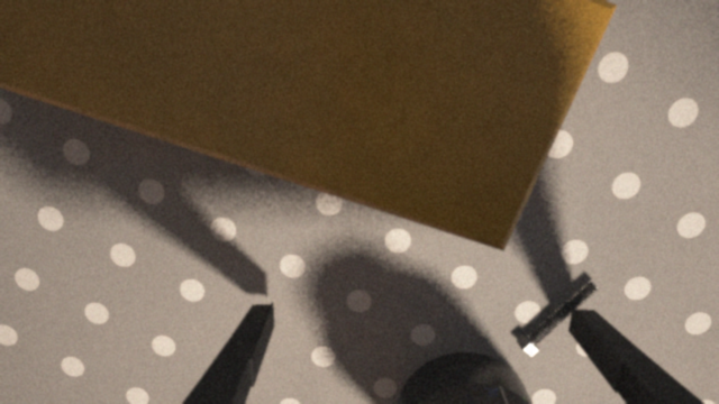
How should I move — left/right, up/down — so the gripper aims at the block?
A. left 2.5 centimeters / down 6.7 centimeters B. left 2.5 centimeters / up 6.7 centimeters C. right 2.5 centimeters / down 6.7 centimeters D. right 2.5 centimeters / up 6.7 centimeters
B
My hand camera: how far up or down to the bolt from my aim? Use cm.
down 0.3 centimeters
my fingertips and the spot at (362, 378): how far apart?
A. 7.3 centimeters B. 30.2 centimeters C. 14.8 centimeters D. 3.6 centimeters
D
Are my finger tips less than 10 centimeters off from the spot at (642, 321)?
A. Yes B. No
A
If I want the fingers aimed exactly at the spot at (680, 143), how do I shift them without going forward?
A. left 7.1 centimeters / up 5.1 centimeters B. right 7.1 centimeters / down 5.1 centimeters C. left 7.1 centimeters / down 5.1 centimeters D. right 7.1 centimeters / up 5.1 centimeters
D
